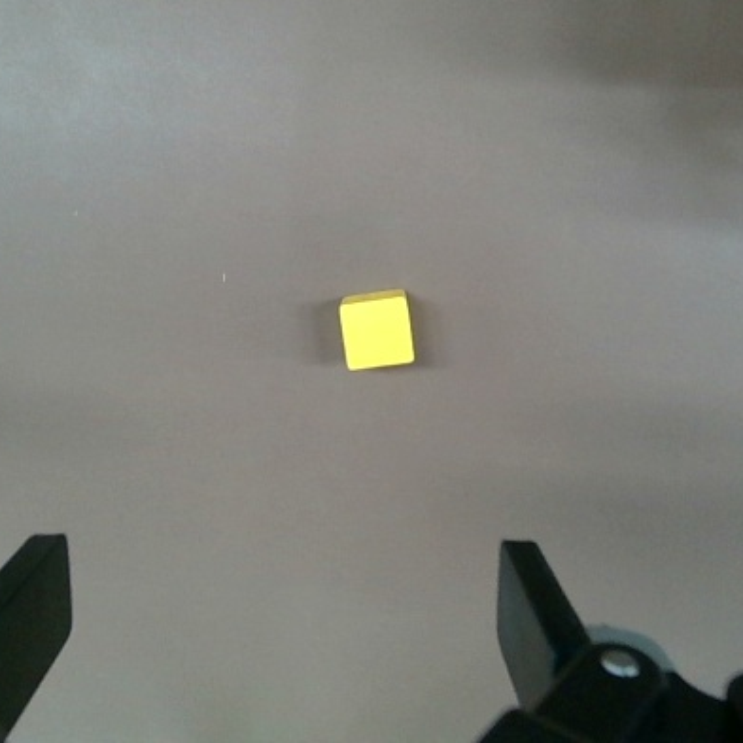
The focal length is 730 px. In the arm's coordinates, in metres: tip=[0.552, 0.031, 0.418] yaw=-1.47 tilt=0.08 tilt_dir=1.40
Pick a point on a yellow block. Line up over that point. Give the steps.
Yellow block: at (375, 331)
Going straight down, the gripper lands at: (358, 325)
Error right in the image: about 0.012 m
Error up in the image: about -0.005 m
Image right, in the arm's axes = (cos(yaw), sin(yaw)) = (cos(-1.47), sin(-1.47)) = (0.101, -0.995)
Image up, in the arm's axes = (-sin(yaw), cos(yaw)) = (0.995, 0.101)
Move = error right * image right + error up * image up = 0.012 * (0.101, -0.995) + (-0.005) * (0.995, 0.101) = (-0.004, -0.012) m
New position = tip + move = (0.552, 0.031) + (-0.004, -0.012) = (0.548, 0.019) m
Distance to move = sqrt((-0.004)^2 + (-0.012)^2) = 0.013 m
Lined up already (within 0.02 m)? 0.013 < 0.02, so yes
